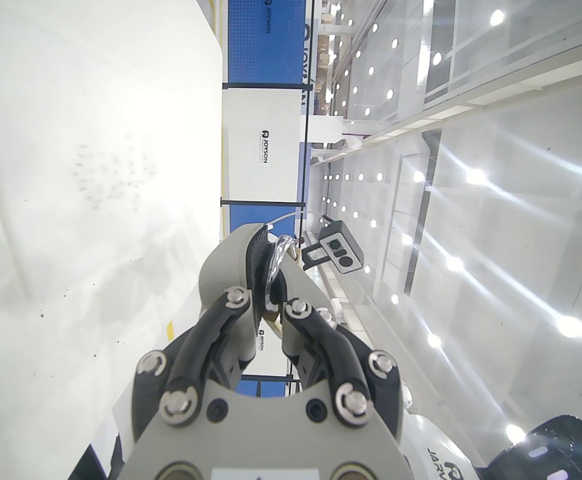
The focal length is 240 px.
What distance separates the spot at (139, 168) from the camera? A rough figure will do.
289 millimeters
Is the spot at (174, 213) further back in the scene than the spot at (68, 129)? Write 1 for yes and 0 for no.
1
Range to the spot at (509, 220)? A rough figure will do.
3979 millimeters
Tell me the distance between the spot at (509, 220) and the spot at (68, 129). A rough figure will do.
5382 millimeters
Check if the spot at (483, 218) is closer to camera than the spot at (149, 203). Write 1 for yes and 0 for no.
0
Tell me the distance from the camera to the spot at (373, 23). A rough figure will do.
5396 millimeters
